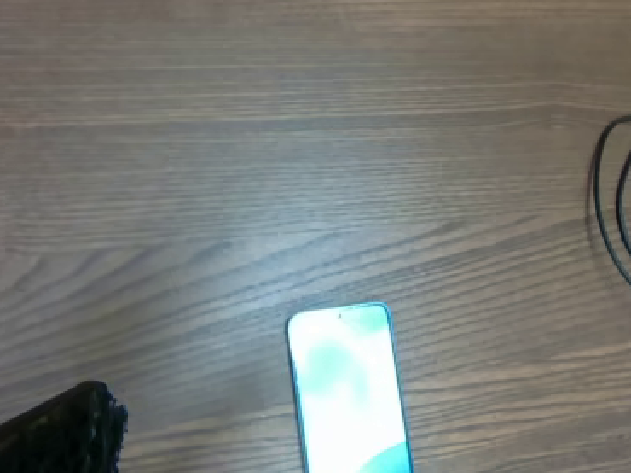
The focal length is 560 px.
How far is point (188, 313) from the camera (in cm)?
38.1
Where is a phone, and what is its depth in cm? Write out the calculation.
Location: (358, 463)
Opposite edges: (300, 425), (403, 411)
Size in pixels = √((403 - 300)² + (425 - 411)²) = 104 px
Real size ≈ 7.5 cm
Distance from the camera = focal length × real size / size in pixels = 560 × 7.5 / 104 = 40.4 cm
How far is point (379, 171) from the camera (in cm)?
44.8
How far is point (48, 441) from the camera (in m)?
0.08
